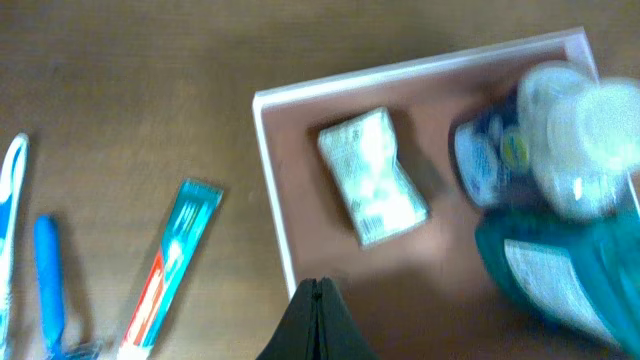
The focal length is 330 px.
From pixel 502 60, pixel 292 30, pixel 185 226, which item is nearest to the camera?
pixel 502 60

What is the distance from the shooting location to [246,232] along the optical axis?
0.844ft

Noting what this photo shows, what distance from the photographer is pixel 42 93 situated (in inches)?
10.36

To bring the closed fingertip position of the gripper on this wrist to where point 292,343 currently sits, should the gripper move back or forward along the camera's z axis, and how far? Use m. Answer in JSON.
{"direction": "back", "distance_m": 0.035}

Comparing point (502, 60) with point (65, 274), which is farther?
point (65, 274)

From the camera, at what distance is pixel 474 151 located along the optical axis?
225 millimetres

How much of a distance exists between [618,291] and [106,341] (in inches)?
12.82

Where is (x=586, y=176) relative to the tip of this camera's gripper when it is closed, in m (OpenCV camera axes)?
(0.129, -0.036, 0.060)

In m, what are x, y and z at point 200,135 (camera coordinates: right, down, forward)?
(-0.098, -0.037, 0.264)

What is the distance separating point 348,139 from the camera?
236 millimetres

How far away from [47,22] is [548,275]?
413 mm

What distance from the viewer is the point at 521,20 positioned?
0.284m

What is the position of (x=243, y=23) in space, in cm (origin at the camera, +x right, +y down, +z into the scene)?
(-6.6, -13.4, 27.6)

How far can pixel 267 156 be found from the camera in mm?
175

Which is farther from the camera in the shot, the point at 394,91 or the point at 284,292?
the point at 284,292

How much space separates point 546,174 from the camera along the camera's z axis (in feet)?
0.544

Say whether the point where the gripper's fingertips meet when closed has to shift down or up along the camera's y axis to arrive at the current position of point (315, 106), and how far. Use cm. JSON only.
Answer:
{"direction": "up", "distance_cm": 7.9}

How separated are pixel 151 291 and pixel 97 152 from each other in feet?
0.396

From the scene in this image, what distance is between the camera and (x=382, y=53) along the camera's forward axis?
277 mm

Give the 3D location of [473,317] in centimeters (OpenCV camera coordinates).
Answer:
(12.1, 10.8, 25.6)

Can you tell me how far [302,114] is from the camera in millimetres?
213

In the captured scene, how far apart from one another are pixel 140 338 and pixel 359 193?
0.627 feet

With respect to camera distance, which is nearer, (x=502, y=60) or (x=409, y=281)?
(x=502, y=60)

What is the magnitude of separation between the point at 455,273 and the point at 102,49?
344mm

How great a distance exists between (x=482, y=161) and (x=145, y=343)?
271mm

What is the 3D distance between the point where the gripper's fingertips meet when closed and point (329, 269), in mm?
165

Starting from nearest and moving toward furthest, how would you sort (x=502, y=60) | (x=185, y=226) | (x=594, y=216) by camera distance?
(x=594, y=216)
(x=502, y=60)
(x=185, y=226)
